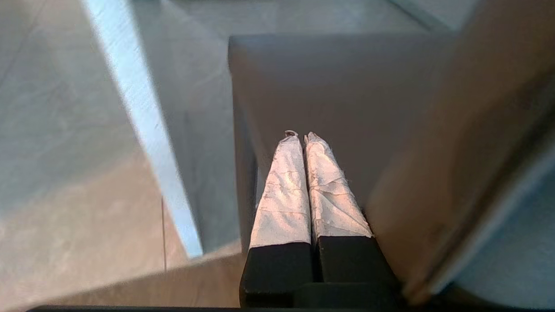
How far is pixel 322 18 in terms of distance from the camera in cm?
182.3

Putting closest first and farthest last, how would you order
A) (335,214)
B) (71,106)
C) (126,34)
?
(335,214)
(126,34)
(71,106)

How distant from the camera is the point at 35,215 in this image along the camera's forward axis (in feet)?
2.601

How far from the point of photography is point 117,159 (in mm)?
952

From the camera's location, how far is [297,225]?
8.6 centimetres

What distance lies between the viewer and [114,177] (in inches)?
35.42

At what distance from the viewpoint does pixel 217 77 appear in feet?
4.271

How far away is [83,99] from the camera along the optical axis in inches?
44.47

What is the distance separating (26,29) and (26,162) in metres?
0.965

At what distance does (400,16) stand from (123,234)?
2.065 metres

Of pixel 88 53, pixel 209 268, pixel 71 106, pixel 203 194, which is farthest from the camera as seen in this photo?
pixel 88 53

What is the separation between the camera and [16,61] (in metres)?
1.260

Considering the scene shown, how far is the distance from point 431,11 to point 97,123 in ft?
5.953

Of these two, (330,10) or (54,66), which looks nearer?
(54,66)

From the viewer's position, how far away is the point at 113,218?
0.811 meters

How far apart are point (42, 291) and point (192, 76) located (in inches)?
36.85

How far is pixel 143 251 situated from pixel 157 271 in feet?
0.237

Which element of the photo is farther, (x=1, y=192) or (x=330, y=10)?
(x=330, y=10)

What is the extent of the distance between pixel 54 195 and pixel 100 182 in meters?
0.126

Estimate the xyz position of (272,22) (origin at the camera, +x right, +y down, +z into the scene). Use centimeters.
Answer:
(-3.1, -79.4, 172.3)

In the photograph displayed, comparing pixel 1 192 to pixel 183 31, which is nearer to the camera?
pixel 1 192

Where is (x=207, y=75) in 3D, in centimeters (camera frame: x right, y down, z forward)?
(-31.6, -36.4, 130.5)

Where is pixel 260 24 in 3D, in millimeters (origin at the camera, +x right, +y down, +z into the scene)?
(-100, -762, 1683)
